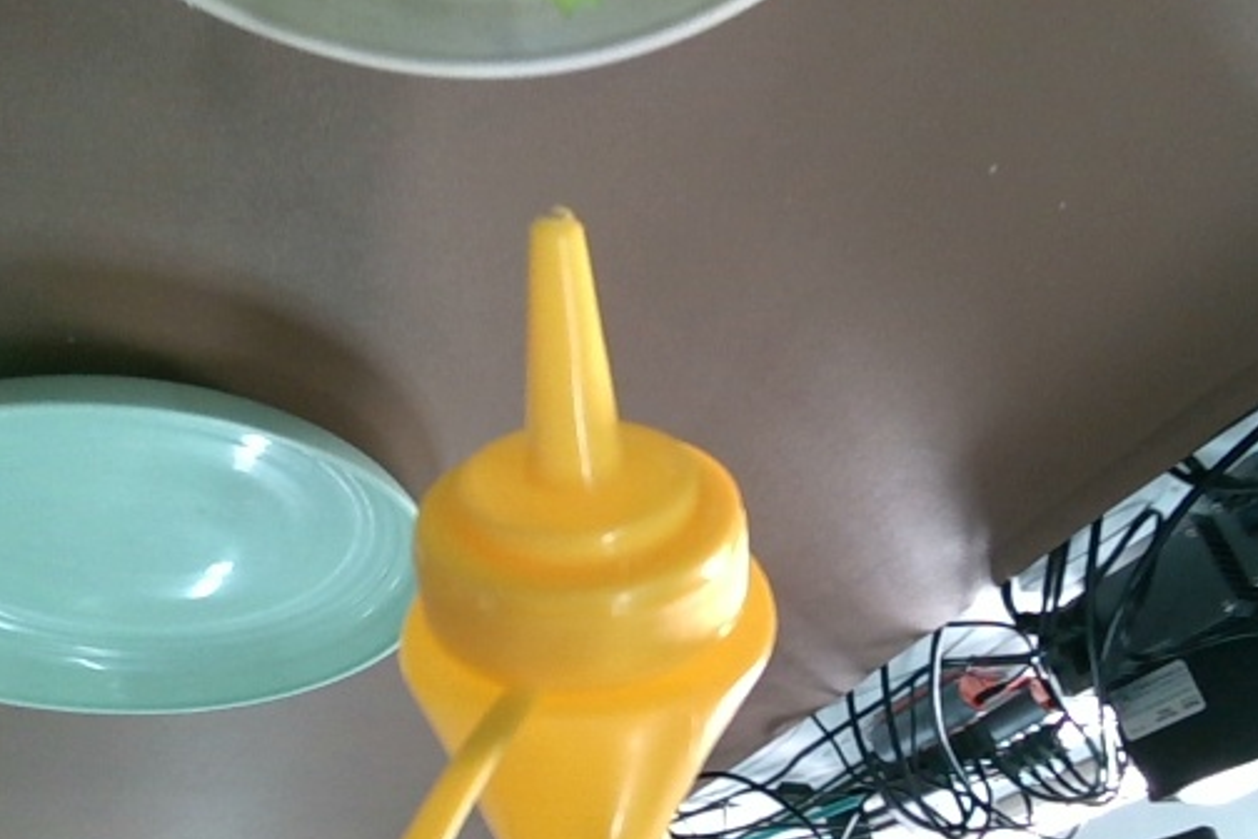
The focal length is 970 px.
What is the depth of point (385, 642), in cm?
39.5
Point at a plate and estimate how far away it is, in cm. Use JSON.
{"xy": [98, 543], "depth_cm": 33.6}
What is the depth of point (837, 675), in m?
0.625
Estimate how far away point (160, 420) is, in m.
0.287
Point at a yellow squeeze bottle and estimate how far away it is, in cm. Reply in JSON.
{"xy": [590, 580], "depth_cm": 10.7}
